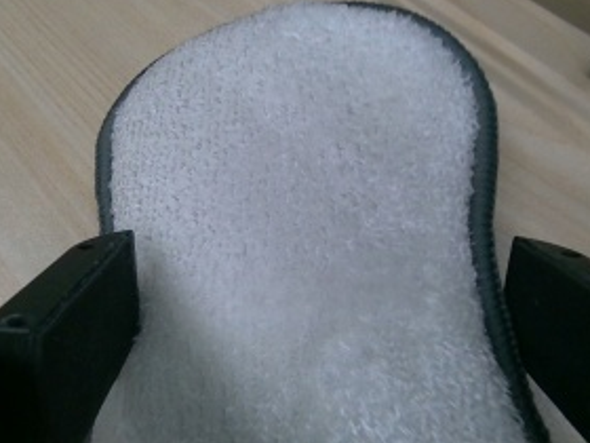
Input: please estimate depth for pixel <199, 205>
Options: 0.098 meters | 0.143 meters
Output: 0.098 meters
Input: Check whether the distance from the camera to pixel <97, 279> exceeds 0.05 meters.
Options: Yes | No
Output: Yes
Input: How much distance separates the camera from pixel <133, 271>?
Options: 0.088 meters | 0.040 meters | 0.018 meters
Output: 0.088 meters
Input: dist pixel <97, 279> to pixel <199, 205>?
Options: 0.011 meters | 0.018 meters | 0.052 meters | 0.031 meters
Output: 0.031 meters
